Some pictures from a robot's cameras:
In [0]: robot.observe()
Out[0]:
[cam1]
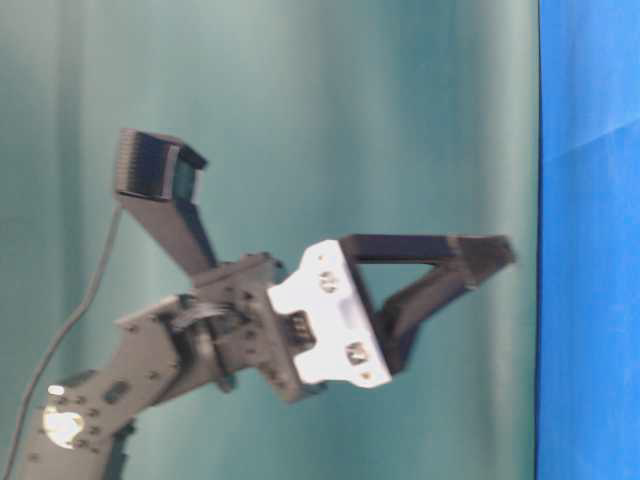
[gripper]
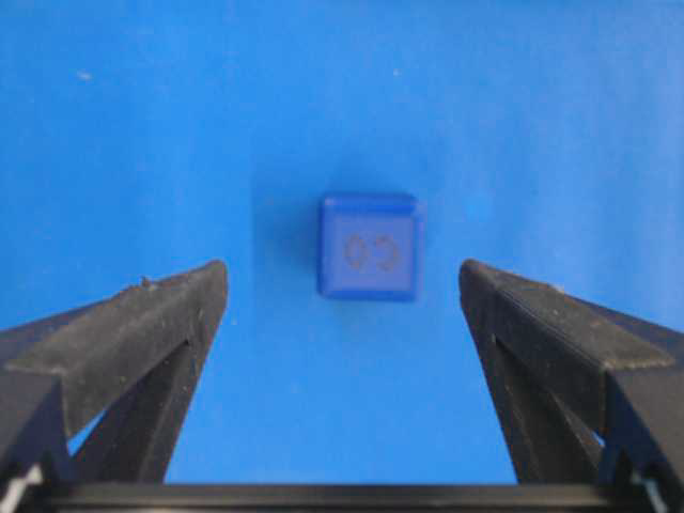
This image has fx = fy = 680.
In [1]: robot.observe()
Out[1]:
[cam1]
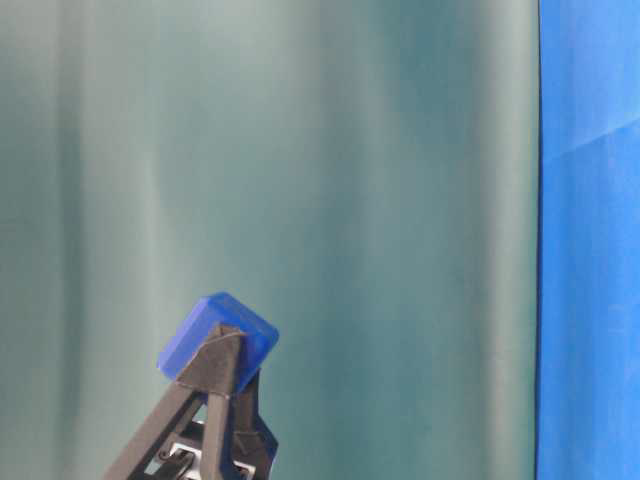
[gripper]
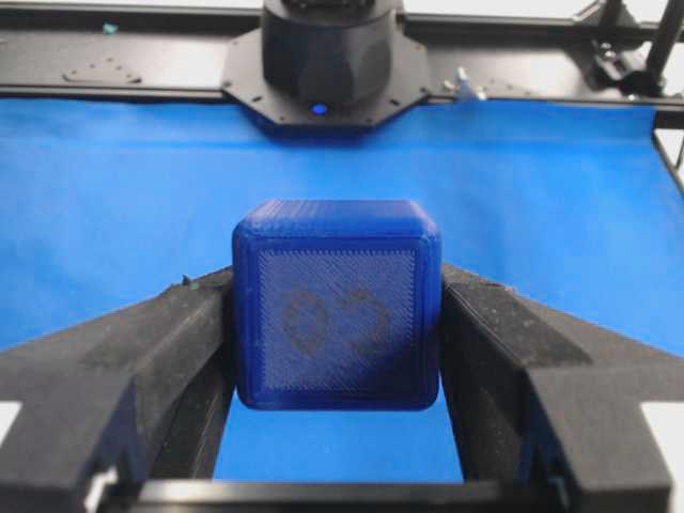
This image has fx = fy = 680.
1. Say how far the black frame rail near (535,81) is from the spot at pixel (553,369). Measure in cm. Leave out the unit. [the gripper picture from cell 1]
61.9
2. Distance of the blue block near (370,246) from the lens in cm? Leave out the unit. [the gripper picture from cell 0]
26.7
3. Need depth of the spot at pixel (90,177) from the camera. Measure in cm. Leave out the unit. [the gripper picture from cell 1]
54.0
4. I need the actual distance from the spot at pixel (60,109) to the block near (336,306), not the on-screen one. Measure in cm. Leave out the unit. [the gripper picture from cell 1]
52.7
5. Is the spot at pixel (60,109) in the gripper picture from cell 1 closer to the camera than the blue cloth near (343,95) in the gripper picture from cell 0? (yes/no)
No
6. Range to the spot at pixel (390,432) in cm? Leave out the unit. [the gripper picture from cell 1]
39.5
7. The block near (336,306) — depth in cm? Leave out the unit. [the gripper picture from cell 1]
13.6
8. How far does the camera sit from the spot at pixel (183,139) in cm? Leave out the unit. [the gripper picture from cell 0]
30.1
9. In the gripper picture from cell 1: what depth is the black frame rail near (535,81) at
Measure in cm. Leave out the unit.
66.1
